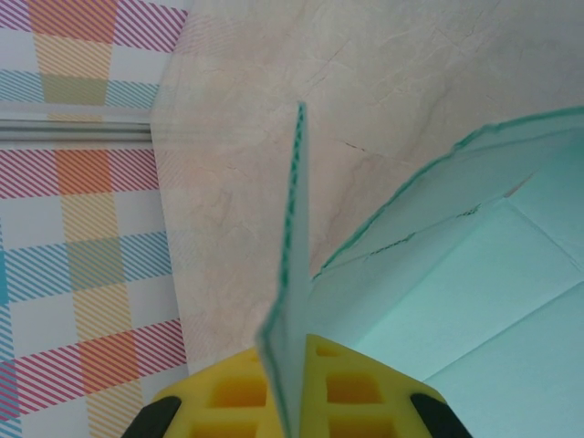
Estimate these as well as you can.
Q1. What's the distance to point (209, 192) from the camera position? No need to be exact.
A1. roughly 44 centimeters

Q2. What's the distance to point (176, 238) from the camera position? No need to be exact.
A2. roughly 60 centimeters

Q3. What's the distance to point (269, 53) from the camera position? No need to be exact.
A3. roughly 29 centimeters

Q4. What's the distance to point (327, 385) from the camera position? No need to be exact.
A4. roughly 7 centimeters

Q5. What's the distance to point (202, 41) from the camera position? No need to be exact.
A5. roughly 41 centimeters

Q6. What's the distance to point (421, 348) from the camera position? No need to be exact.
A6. roughly 19 centimeters

